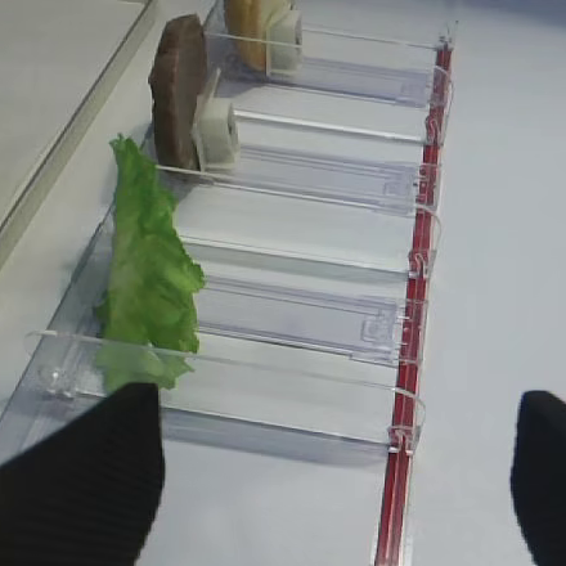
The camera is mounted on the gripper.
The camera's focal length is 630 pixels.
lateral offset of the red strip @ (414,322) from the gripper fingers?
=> Right: 1.5 inches.
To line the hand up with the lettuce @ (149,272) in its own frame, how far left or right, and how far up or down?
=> Left: 3.2 inches and down: 0.9 inches.
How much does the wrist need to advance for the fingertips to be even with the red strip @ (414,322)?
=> Roughly 8.1 inches.
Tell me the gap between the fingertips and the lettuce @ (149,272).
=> Roughly 6.6 inches.
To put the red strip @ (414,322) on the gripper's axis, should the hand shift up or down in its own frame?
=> Down.
